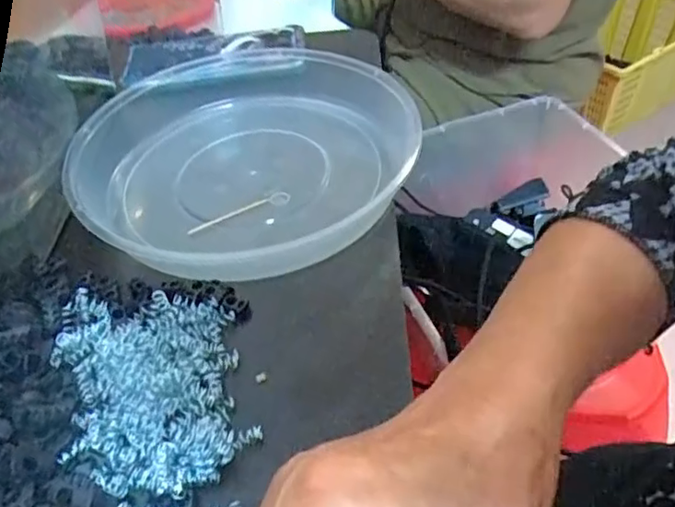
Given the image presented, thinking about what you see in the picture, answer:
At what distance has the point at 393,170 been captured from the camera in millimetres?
409

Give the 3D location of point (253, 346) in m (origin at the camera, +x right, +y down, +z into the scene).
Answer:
(-0.046, 0.050, 0.320)

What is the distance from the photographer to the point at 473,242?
0.626 m

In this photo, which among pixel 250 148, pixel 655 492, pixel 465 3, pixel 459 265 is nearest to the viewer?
pixel 655 492

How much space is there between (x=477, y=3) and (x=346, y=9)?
45.7 cm

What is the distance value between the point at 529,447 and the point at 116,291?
0.850ft

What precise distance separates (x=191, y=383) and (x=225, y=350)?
0.089ft

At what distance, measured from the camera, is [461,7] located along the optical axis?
712 mm

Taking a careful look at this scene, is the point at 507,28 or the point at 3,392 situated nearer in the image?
the point at 3,392

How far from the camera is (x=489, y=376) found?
0.193 meters

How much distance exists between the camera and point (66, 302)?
33.1 cm

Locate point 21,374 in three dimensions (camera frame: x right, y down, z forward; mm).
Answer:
(-155, 60, 289)

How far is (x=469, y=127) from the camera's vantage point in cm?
71.7

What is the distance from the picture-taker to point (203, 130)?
0.454 metres

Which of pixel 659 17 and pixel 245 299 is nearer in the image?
pixel 245 299

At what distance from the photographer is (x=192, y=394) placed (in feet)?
0.942

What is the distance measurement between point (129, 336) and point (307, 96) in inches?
10.18

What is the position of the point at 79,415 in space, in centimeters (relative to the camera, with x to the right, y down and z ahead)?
(-12.1, 7.6, 27.5)

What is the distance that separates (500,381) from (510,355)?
0.049 feet

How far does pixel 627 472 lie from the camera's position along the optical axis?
379 mm

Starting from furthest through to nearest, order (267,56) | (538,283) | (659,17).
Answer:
(659,17) > (267,56) > (538,283)

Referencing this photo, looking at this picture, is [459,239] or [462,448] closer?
[462,448]

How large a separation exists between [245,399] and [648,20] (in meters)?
2.083
